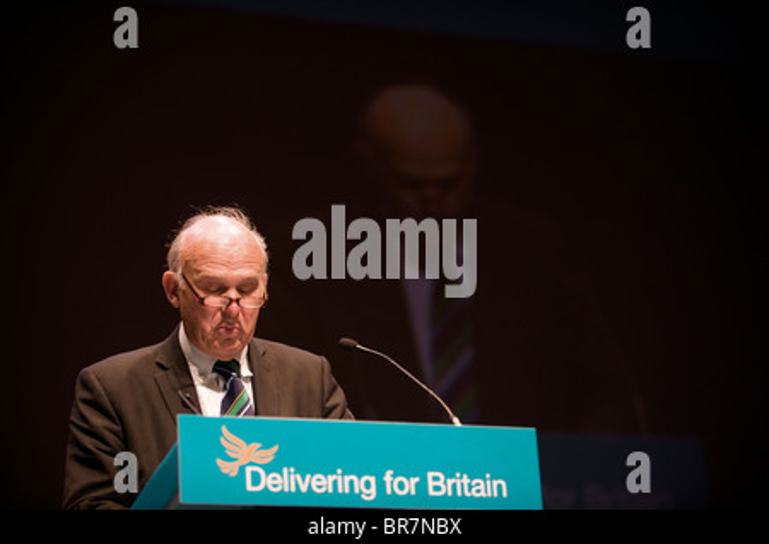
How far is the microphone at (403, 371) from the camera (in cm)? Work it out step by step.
Edge pixels: (340, 338), (462, 423)
True size across the line of sight ≈ 45.8 cm
Size in pixels = √((462 - 340)² + (423 - 338)²) = 149 px
Focal length ≈ 2200 px
Distance = focal length · true size / size in pixels = 2200 · 45.8 / 149 = 676.2 cm
